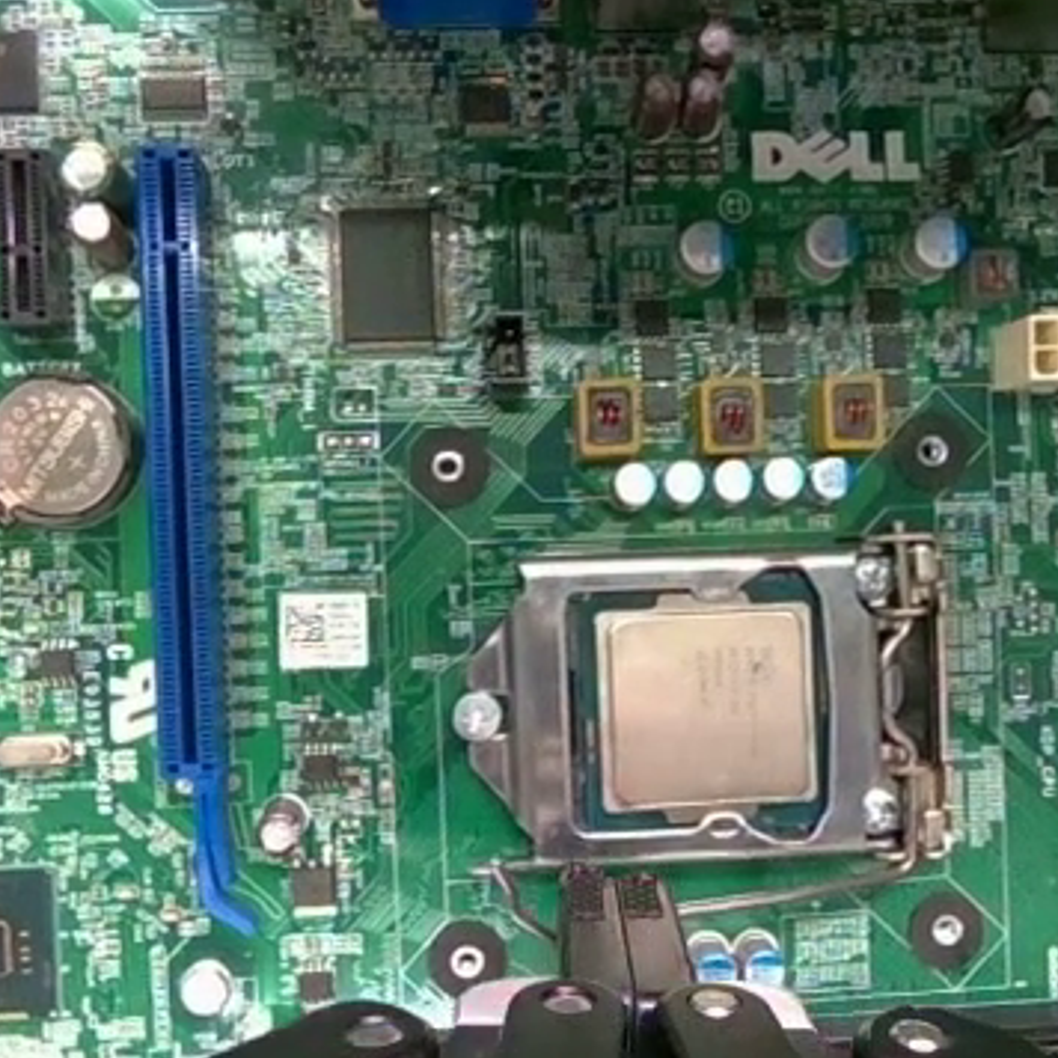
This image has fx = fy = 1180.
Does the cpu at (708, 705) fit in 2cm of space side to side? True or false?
False
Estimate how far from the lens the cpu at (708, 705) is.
18cm
